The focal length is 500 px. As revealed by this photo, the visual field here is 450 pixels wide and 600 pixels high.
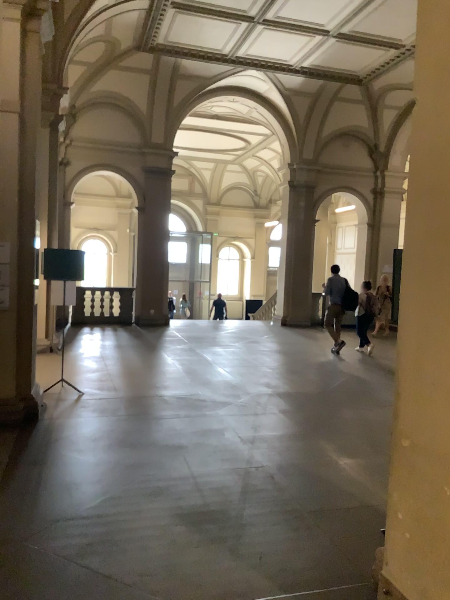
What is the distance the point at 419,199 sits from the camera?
7.43ft

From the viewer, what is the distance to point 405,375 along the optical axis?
2314mm

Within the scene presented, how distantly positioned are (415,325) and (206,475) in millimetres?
2347

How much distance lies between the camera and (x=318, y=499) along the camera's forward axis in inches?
143

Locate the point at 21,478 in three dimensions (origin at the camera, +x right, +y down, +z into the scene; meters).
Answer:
(-1.51, 1.38, 3.74)

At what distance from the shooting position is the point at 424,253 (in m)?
2.21

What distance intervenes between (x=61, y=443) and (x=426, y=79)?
3.98 meters

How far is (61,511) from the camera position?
3.31m

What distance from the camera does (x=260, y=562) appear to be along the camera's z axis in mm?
2838

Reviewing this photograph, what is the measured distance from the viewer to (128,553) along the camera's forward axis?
286 cm

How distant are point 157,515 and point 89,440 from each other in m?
1.52

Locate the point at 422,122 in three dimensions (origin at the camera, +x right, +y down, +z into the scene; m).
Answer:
(0.87, -0.76, 2.22)

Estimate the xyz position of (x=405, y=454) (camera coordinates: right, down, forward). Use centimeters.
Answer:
(82, 73, 227)

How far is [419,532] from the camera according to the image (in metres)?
2.16

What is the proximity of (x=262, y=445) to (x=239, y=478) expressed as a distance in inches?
30.0

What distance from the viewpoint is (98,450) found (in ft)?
14.4
